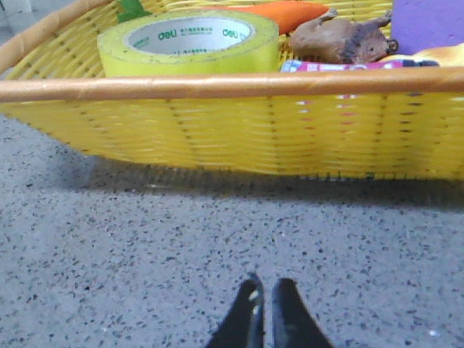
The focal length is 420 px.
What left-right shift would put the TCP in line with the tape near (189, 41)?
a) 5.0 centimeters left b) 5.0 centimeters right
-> a)
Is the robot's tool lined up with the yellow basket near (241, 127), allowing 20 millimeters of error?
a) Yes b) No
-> b)
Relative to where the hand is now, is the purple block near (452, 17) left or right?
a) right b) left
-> a)
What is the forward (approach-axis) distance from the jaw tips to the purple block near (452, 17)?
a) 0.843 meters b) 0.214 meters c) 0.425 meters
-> b)
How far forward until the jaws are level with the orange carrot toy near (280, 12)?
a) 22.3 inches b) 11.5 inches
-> b)
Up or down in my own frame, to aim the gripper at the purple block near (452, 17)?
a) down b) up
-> b)
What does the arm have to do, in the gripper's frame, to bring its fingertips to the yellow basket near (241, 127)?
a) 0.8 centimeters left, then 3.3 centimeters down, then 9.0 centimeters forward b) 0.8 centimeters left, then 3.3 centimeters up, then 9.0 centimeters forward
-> b)
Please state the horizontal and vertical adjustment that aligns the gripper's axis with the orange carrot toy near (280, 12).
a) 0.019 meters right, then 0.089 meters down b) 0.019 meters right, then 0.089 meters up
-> b)
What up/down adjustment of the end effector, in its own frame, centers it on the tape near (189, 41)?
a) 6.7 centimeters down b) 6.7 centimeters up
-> b)
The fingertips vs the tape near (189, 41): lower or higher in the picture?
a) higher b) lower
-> b)
